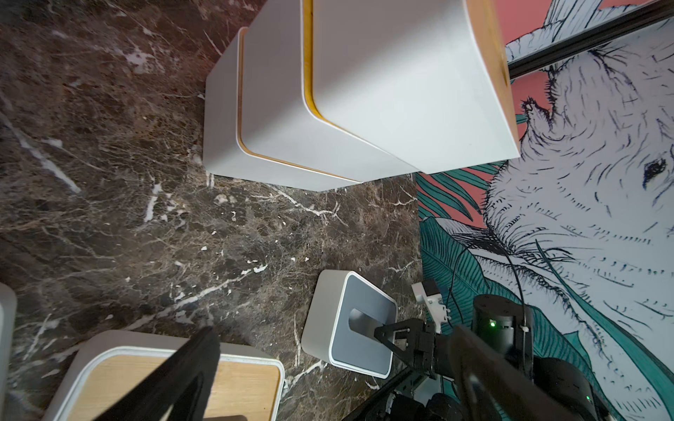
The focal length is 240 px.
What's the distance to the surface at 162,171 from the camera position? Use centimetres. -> The depth is 25.6 cm.
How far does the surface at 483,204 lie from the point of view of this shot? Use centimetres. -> About 69.3 cm.
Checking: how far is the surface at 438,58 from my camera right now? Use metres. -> 0.112 m or so.
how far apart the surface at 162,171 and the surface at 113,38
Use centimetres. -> 13.1 cm or so.
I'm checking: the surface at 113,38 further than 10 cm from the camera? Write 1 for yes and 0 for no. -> 1
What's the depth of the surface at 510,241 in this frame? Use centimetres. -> 63.8 cm, roughly.
